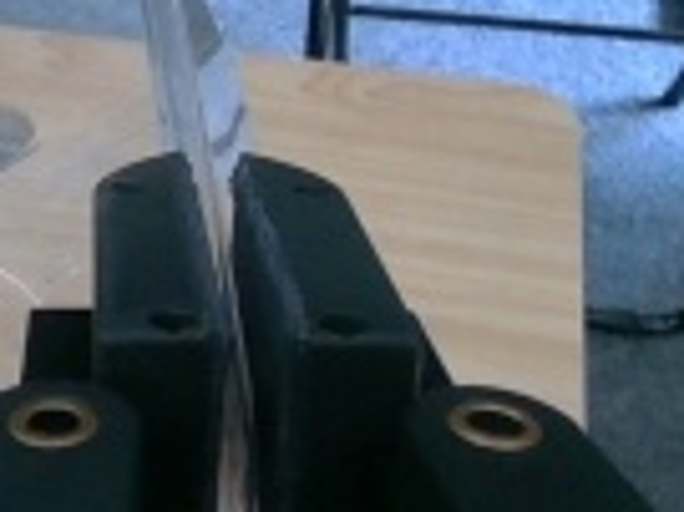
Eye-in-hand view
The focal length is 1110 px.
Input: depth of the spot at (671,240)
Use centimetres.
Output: Depth: 131.6 cm.
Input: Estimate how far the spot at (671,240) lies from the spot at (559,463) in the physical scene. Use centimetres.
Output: It's about 128.9 cm.
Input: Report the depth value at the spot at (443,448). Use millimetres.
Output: Approximately 72 mm.
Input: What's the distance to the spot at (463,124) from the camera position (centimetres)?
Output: Roughly 48.9 cm from the viewpoint.
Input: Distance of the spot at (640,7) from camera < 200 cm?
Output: Yes.
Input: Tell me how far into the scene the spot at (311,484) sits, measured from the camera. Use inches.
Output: That's 3.1 in.
